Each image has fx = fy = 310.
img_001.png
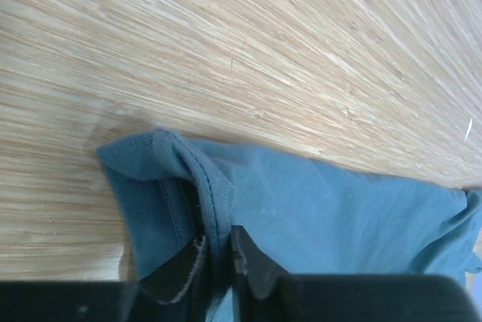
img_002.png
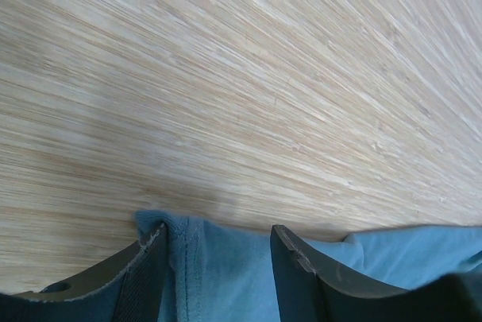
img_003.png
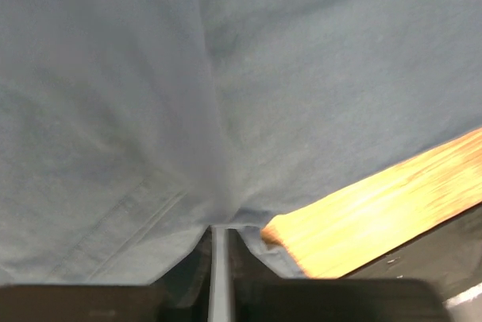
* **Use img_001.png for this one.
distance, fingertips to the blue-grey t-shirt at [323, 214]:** 0.12 m
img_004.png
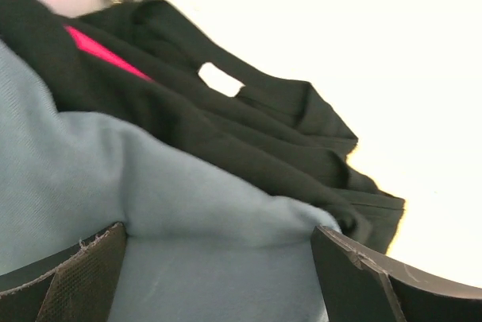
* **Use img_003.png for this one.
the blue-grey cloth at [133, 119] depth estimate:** 0.16 m
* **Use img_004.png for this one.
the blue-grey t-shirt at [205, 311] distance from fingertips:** 0.04 m
